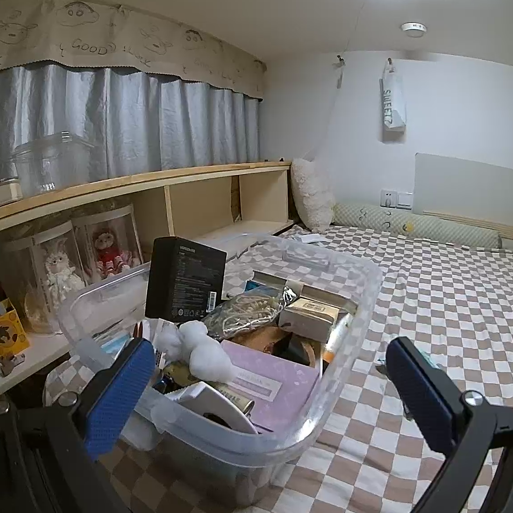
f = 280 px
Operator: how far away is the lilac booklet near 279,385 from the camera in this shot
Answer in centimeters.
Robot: Looks like 20 centimeters.
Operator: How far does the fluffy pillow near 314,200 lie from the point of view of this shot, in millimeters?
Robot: Its depth is about 1183 millimeters.
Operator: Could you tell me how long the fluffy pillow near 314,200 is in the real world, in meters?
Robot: 0.34 meters.
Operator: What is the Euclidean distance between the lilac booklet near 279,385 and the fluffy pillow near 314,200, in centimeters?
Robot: Approximately 107 centimeters.
